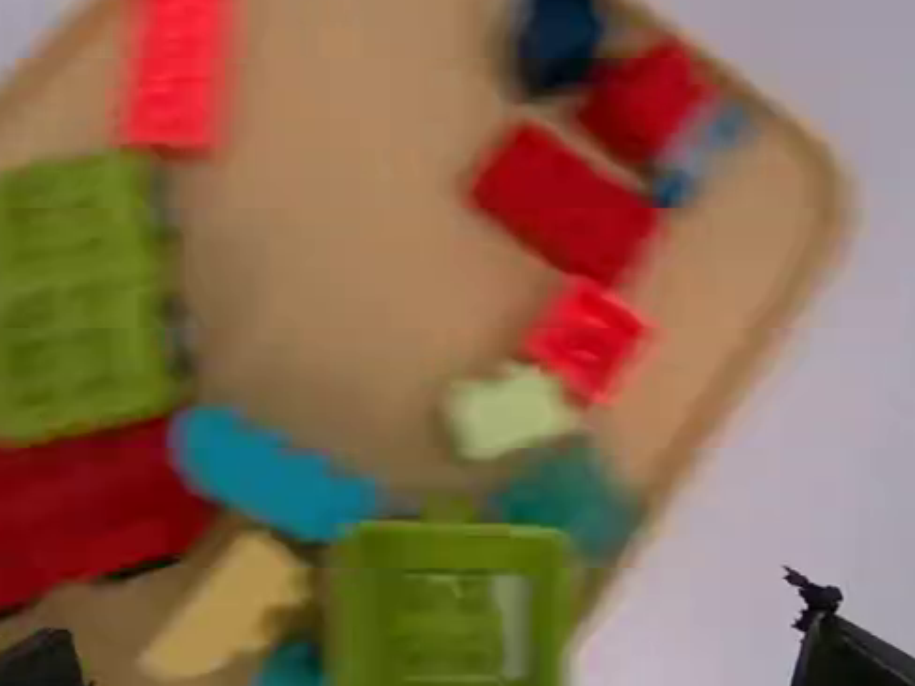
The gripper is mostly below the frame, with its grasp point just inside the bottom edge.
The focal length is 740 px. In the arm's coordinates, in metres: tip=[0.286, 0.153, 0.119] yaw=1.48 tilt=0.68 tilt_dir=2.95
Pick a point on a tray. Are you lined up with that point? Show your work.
Tray: at (338, 164)
Going straight down, the gripper lands at: (405, 601)
Offset right in the image ≈ -0.025 m
Offset up in the image ≈ 0.151 m
Image right, in the arm's axes = (cos(yaw), sin(yaw)) = (cos(1.48), sin(1.48)) = (0.091, 0.996)
Image up, in the arm's axes = (-sin(yaw), cos(yaw)) = (-0.996, 0.091)
Move = offset right × image right + offset up × image up = -0.025 × (0.091, 0.996) + 0.151 × (-0.996, 0.091) = (-0.153, -0.011) m
Goal = tip + move = (0.286, 0.153) + (-0.153, -0.011) = (0.133, 0.142) m
Length of the move = √((-0.153)² + (-0.011)²) = 0.153 m
Lined up (within 0.02 m)? 0.153 ≥ 0.02, so no
